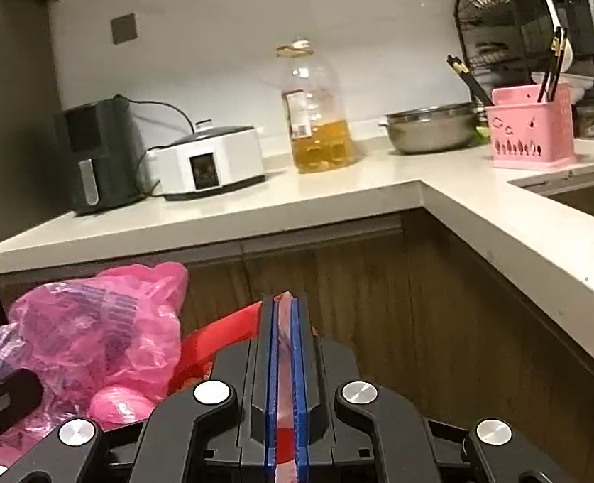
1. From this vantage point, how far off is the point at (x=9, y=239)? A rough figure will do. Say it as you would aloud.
Thirty-seven inches
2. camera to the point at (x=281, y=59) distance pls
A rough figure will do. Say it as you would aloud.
Forty-one inches
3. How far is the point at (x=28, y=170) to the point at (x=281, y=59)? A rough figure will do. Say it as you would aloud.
Thirty-one inches
